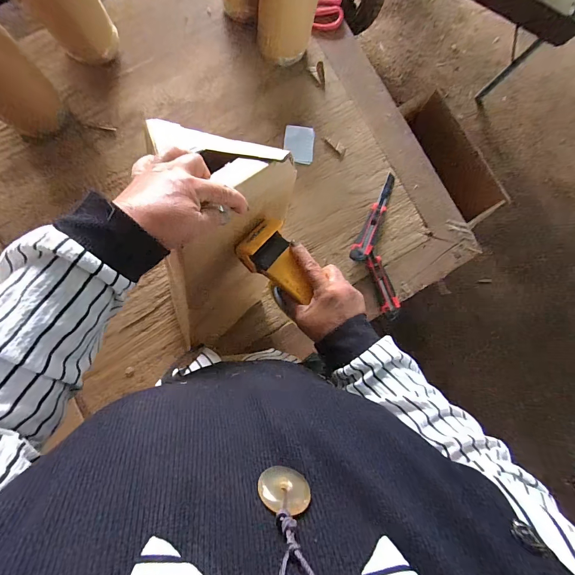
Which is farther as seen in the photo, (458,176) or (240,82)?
(458,176)

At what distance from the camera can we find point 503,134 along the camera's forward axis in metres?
1.46

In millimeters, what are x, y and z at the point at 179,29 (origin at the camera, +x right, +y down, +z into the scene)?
(-231, -555, 724)

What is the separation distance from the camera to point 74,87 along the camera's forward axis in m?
0.69

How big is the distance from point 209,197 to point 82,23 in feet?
1.81

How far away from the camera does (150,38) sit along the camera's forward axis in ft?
2.35

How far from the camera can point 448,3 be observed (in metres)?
1.42

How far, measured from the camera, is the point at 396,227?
0.75 m

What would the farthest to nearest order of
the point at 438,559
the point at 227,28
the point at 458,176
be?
the point at 458,176
the point at 227,28
the point at 438,559

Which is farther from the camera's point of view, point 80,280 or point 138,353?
point 138,353

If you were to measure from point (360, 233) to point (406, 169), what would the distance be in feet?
0.59

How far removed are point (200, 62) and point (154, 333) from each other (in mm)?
592

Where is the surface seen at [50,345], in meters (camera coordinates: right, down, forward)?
(-0.178, 0.043, 0.254)

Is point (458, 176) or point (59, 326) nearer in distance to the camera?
point (59, 326)

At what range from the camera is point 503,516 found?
19.6cm

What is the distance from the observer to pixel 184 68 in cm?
72.6

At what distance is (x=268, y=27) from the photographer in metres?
0.66

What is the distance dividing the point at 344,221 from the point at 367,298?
0.18 m

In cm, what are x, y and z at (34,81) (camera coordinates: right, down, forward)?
(-44.0, -35.8, 58.6)

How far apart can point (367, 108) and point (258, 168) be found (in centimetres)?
49.2

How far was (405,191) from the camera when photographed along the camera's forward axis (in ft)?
2.46

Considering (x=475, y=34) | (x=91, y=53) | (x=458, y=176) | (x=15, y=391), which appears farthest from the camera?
(x=475, y=34)

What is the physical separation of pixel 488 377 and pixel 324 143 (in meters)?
1.47
